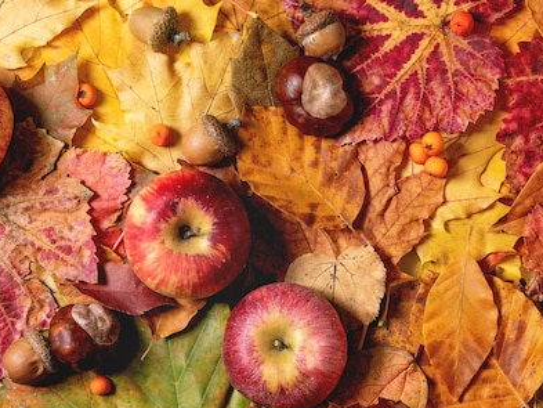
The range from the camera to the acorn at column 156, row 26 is 72 centimetres.
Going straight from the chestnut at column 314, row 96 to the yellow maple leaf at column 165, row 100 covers 8 centimetres.
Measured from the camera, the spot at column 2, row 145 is 73 centimetres away.
